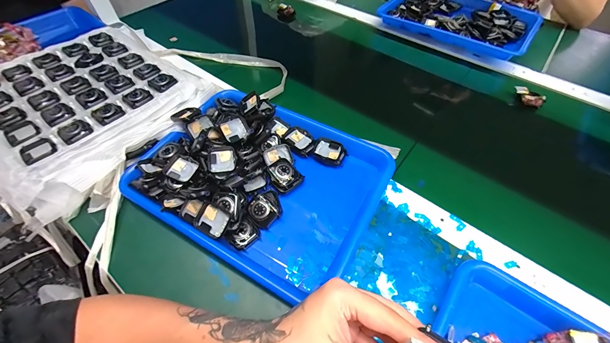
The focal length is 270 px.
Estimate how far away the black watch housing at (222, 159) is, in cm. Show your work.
Opposite edges: (207, 159), (236, 159)
Physical size ≈ 4.1 cm
Size in pixels = 236 - 207 = 29 px
Distance from the camera = focal length · physical size / size in pixels = 270 · 4.1 / 29 = 38.2 cm
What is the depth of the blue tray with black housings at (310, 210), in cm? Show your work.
Opposite edges: (129, 168), (316, 288)
Physical size ≈ 32.2 cm
Size in pixels = √((316 - 129)² + (288 - 168)²) = 222 px
Distance from the camera = focal length · physical size / size in pixels = 270 · 32.2 / 222 = 39.2 cm
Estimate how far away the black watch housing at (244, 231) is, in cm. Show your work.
Opposite edges: (230, 243), (254, 224)
Physical size ≈ 4.1 cm
Size in pixels = √((254 - 230)² + (243 - 224)²) = 31 px
Distance from the camera = focal length · physical size / size in pixels = 270 · 4.1 / 31 = 35.7 cm
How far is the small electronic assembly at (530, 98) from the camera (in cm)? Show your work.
Opposite edges: (514, 88), (545, 102)
Physical size ≈ 6.5 cm
Size in pixels = √((545 - 514)² + (102 - 88)²) = 34 px
Distance from the camera = focal length · physical size / size in pixels = 270 · 6.5 / 34 = 51.6 cm
